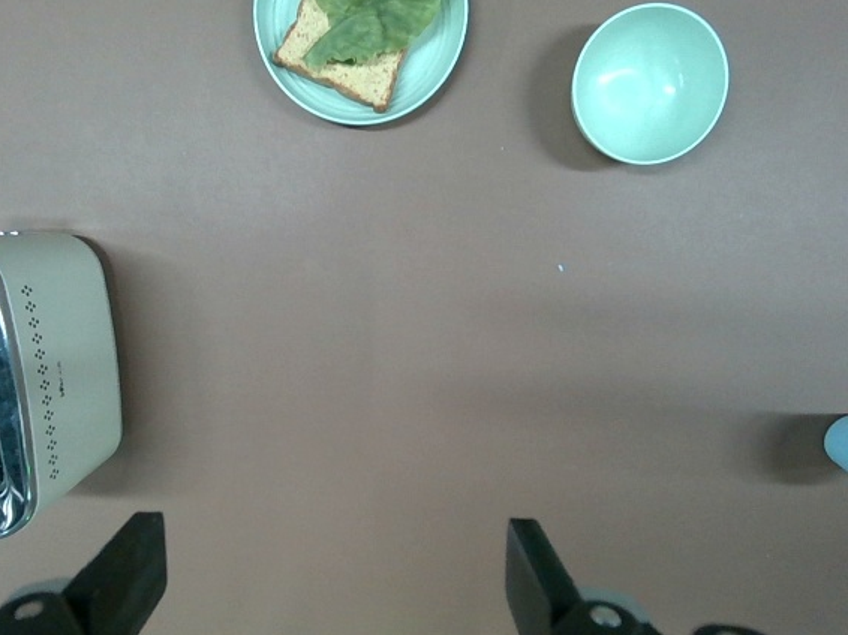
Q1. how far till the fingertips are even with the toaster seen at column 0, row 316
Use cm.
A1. 28.5

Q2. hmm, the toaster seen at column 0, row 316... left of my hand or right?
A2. left

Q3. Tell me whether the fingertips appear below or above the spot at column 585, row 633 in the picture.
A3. above

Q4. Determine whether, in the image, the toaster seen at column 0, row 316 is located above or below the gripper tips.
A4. above

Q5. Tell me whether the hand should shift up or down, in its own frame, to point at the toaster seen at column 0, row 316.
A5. up

